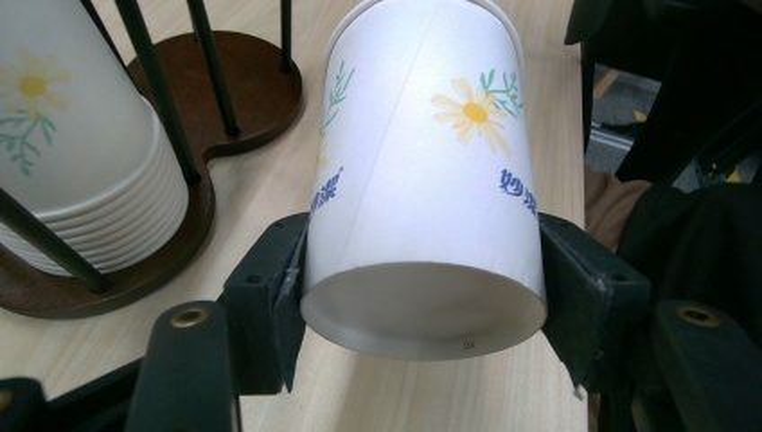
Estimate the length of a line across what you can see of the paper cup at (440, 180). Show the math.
Actual size ≈ 4.4 cm
Endpoints: (317, 180), (532, 180)
Size in the image = 532 − 317 = 215 px
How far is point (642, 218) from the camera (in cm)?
31.1
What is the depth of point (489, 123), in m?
0.077
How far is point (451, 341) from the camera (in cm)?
8.7
